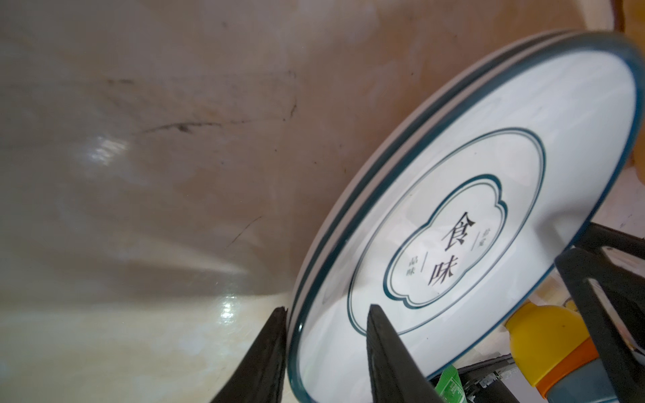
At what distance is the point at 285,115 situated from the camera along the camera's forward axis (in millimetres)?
69

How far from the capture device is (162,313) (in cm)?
8.6

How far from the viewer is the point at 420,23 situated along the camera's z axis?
0.072 metres

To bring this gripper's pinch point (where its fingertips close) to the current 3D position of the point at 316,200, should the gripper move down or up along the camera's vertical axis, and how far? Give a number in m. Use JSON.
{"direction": "up", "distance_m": 0.048}

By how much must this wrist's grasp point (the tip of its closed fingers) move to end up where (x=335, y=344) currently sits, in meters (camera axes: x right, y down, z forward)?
(0.006, 0.021, 0.019)

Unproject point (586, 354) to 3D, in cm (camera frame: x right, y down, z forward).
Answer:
(28.9, 16.8, 24.9)

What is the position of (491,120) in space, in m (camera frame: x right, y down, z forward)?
(0.059, -0.023, 0.079)

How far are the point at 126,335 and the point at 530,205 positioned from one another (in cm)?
20.8

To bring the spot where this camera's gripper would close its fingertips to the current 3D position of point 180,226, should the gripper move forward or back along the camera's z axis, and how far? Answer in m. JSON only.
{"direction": "back", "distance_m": 0.021}

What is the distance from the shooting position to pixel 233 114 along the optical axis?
6.4cm

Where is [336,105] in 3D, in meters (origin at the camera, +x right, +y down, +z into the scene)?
(0.004, -0.026, 0.074)

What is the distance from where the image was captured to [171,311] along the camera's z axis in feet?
0.287

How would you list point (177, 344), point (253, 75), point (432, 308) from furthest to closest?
point (432, 308) > point (177, 344) > point (253, 75)

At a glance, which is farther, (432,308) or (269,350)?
(432,308)

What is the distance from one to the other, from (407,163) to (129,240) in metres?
0.087

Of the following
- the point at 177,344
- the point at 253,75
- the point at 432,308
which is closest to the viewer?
the point at 253,75

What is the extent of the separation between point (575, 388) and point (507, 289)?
20.1cm

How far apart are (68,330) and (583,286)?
241 millimetres

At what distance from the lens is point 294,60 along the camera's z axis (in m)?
0.063

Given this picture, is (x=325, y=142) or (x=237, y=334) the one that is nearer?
(x=325, y=142)

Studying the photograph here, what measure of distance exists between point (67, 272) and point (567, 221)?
24.7 cm

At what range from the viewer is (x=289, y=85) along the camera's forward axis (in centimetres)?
6.6

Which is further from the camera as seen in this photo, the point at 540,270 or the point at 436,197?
the point at 540,270

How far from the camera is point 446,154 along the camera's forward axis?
0.084m

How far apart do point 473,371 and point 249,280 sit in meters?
0.474

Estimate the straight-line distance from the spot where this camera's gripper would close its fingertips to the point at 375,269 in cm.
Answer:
3.2

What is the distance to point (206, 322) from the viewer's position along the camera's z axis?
0.097m
